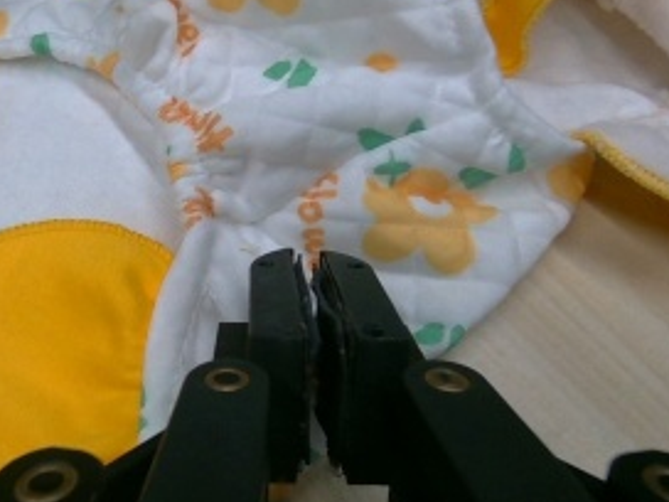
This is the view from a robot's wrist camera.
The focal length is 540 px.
1. How far does the camera sit from the surface at (x=111, y=134)?
A. 202 mm
B. 63 mm
C. 113 mm
C.
2. Tell me the distance from the viewpoint to the surface at (x=141, y=102).
A. 212 mm
B. 112 mm
C. 59 mm
D. 31 mm
B.
3. Tell me the distance between the camera and the surface at (x=559, y=119).
A. 84 mm
B. 137 mm
B.
4. How far from the camera would you say the surface at (x=569, y=99) is?
A. 146 mm
B. 659 mm
C. 310 mm
A.
5. Estimate depth: the surface at (x=67, y=121).
A. 80 mm
B. 114 mm
B.
6. Could you estimate how far the surface at (x=227, y=237) is from the camera?
A. 195 mm
B. 97 mm
B.
7. What's the z-distance of the surface at (x=99, y=377) from the camera?
A. 21 mm
B. 42 mm
C. 84 mm
C.
